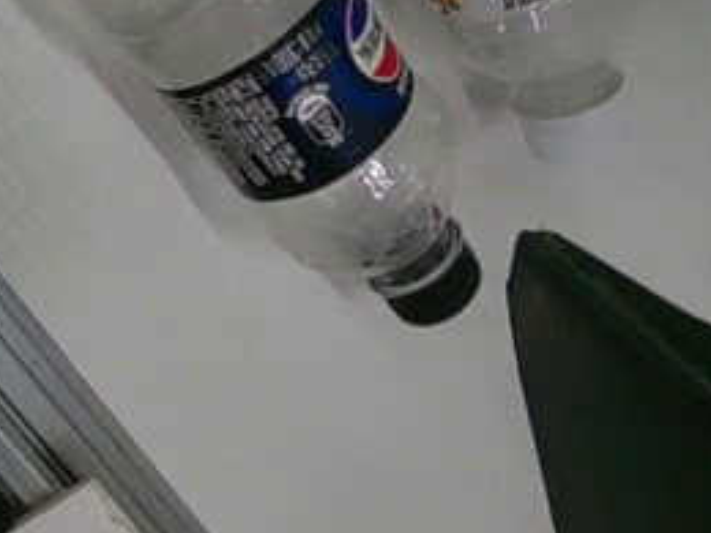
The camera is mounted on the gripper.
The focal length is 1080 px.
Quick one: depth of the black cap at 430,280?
314 mm.
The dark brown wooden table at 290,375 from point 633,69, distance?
There isn't a dark brown wooden table in this view.
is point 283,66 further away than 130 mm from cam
Yep.
